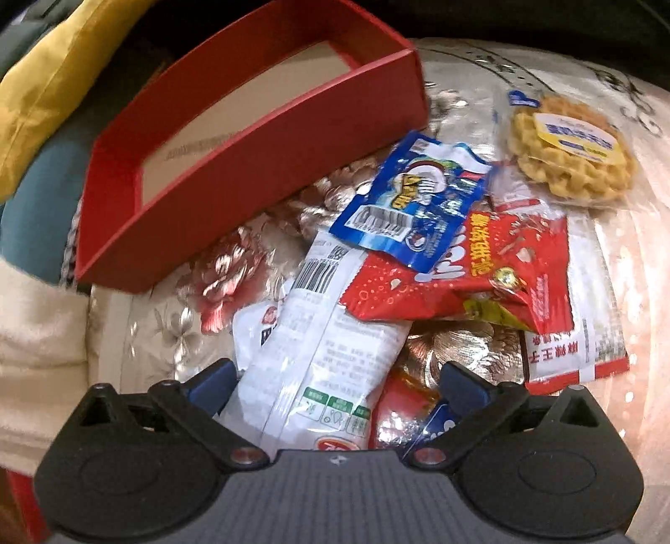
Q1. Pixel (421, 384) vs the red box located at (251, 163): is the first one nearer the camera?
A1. yes

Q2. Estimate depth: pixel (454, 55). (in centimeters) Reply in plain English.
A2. In camera coordinates, pixel (454, 55) has a depth of 19.8cm.

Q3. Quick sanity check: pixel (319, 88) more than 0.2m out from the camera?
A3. no

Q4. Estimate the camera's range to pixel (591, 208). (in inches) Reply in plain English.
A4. Pixel (591, 208) is at a depth of 4.8in.

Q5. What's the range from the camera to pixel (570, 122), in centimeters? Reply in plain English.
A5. Pixel (570, 122) has a depth from the camera of 11.1cm.

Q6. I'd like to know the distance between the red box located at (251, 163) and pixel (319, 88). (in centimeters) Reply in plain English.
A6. The estimated distance from pixel (319, 88) to the red box located at (251, 163) is 5.9cm.

